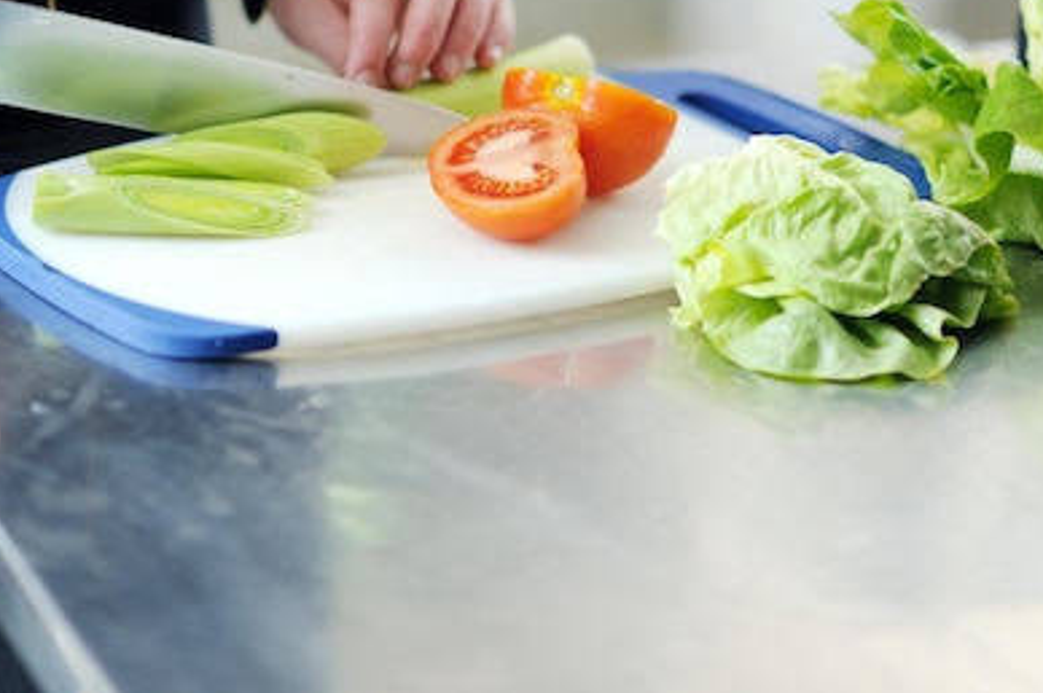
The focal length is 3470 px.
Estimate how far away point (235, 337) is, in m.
1.217
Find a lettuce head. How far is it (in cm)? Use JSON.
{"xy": [823, 264], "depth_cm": 122.7}
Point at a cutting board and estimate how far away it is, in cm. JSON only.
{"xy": [372, 251], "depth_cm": 130.8}
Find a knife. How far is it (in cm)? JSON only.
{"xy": [154, 81], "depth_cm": 138.6}
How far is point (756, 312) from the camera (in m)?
1.244
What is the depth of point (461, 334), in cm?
126.0
